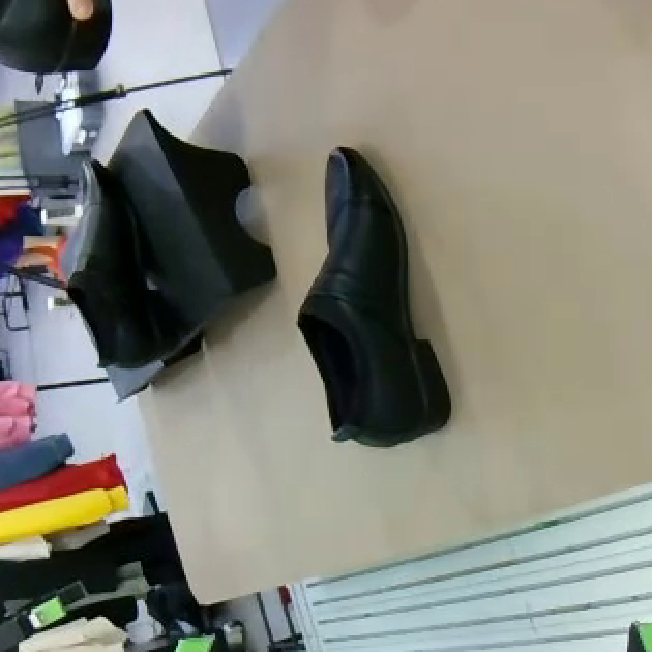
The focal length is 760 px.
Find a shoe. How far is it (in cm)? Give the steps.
Position in the image: (388, 398)
Endpoints: (298, 316), (406, 286)
Span in pixels = sqrt((406 - 298)^2 + (316 - 286)^2) = 112 px
True span: about 9.4 cm
Distance = focal length * true span / span in pixels = 760 * 9.4 / 112 = 63.8 cm
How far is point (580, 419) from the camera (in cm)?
53.3
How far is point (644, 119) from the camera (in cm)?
44.5
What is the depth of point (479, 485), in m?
0.63
